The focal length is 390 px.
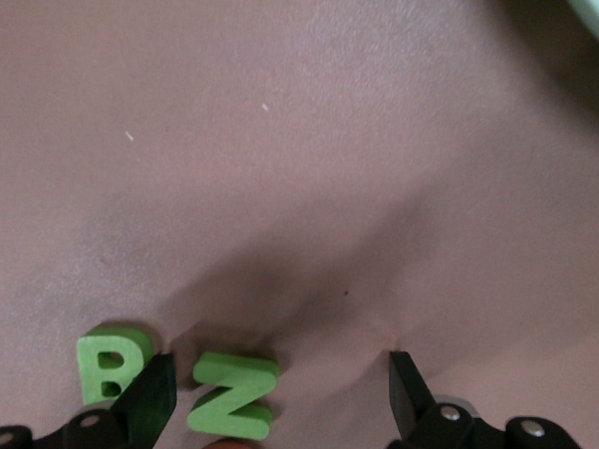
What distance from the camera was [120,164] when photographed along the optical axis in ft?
0.459

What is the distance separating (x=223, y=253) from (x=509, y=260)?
10.7cm

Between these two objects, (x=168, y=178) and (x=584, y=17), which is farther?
(x=168, y=178)

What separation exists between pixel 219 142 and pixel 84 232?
61mm

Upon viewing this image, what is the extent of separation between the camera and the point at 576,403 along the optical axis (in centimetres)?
15.1

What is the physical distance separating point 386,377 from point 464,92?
0.111m

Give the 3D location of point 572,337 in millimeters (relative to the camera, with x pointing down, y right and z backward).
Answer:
(44, 106, -147)

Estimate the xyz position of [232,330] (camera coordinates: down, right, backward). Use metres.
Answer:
(0.041, -0.026, -0.150)

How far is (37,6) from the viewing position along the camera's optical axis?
0.432 feet

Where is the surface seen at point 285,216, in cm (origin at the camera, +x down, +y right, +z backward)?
(-0.3, -0.5, -14.2)

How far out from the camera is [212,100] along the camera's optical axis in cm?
13.5

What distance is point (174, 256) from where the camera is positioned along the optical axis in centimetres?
14.5

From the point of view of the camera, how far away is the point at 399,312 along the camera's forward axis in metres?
0.147

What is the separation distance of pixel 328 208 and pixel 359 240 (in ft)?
0.054

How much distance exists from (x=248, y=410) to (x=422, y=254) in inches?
3.56

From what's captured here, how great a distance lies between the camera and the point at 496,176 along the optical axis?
0.137 meters

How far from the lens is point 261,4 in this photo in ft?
0.426

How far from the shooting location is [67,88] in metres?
0.136

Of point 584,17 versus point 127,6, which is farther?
point 127,6

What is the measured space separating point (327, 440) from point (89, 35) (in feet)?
0.580
